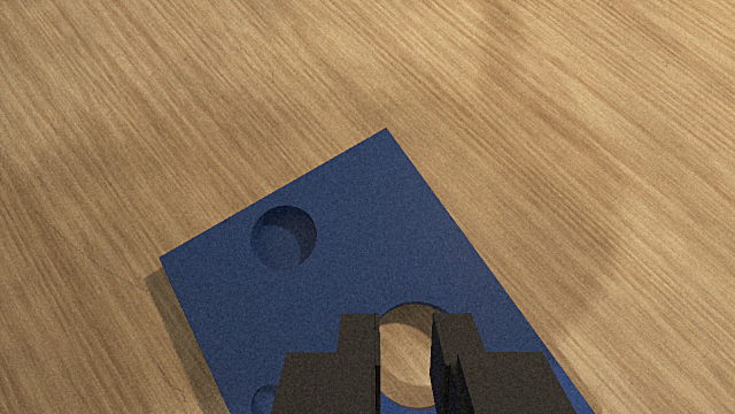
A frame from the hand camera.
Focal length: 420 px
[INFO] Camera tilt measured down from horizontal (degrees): 71 deg
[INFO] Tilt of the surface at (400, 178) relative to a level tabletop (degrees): 0 deg
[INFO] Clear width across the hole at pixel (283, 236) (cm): 3cm
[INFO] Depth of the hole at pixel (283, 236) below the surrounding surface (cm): 1cm
